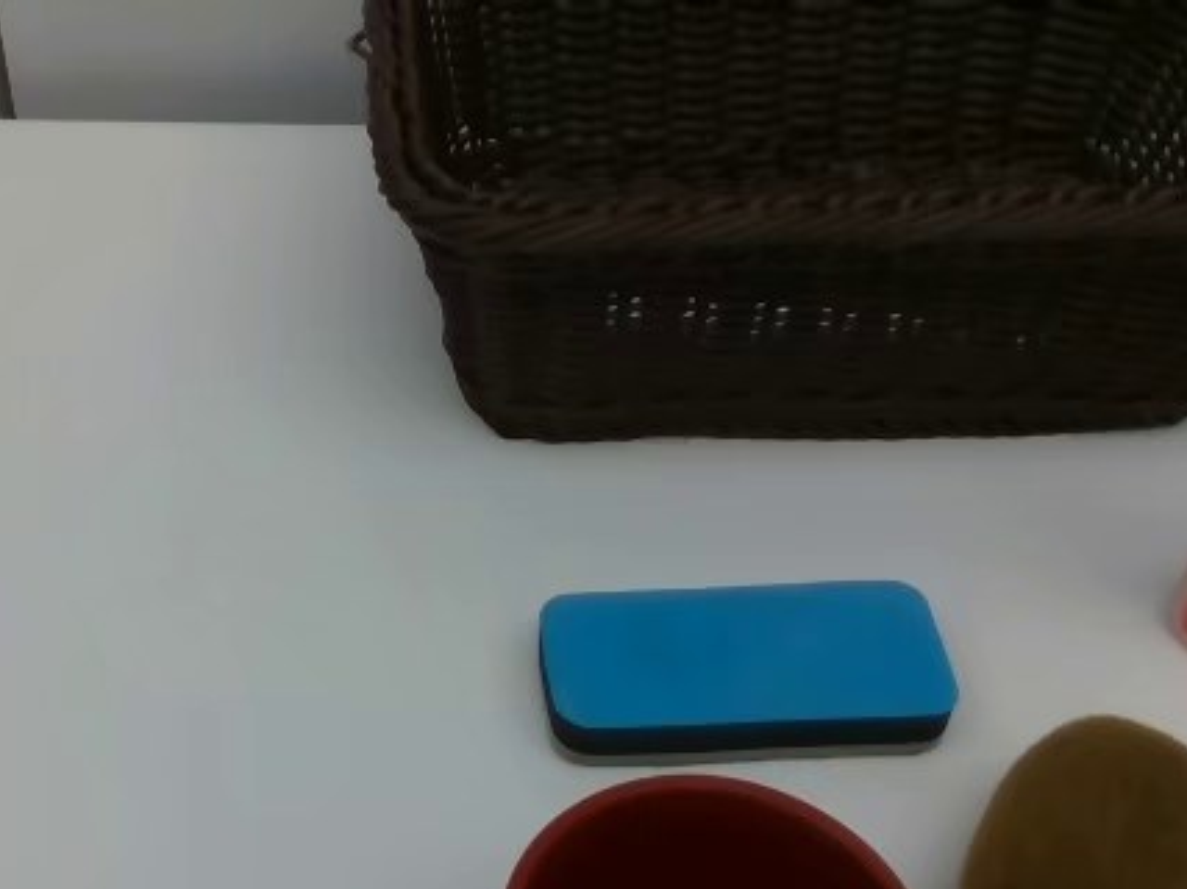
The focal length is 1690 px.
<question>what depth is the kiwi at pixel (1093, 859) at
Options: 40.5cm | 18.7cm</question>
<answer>40.5cm</answer>
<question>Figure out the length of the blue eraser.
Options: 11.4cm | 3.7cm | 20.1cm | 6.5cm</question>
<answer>11.4cm</answer>
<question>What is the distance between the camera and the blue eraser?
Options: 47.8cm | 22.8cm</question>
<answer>47.8cm</answer>
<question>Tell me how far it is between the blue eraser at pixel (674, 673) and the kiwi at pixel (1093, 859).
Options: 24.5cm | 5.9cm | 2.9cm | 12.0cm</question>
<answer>12.0cm</answer>
